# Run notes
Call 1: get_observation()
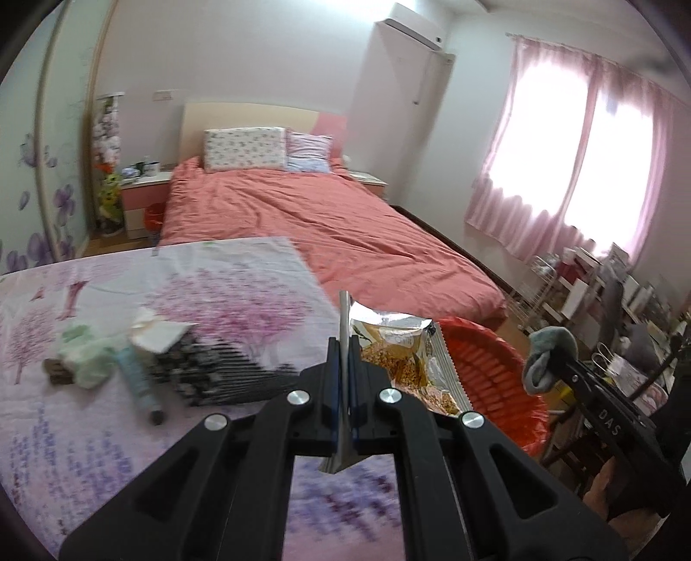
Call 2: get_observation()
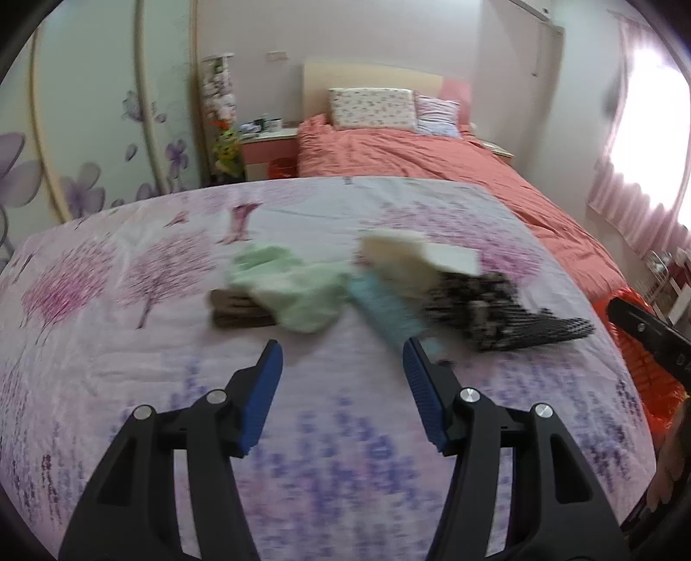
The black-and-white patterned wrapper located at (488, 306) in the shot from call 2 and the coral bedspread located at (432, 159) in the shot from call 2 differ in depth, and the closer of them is the black-and-white patterned wrapper.
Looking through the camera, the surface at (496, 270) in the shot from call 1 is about 2328 mm away.
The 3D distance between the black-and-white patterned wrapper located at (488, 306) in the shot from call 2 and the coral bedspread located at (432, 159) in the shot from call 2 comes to 1444 mm.
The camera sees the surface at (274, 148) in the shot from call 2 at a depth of 1673 mm.
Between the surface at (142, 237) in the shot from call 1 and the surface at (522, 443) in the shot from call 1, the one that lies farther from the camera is the surface at (142, 237) in the shot from call 1.
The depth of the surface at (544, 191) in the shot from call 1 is 1731 mm.
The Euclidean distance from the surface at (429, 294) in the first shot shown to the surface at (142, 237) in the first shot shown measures 1984 mm.
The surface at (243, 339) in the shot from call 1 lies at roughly 304 mm from the camera.
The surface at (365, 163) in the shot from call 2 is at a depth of 1180 mm.
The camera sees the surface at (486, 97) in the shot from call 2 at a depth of 1845 mm.
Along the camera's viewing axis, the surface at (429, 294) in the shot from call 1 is 956 mm out.
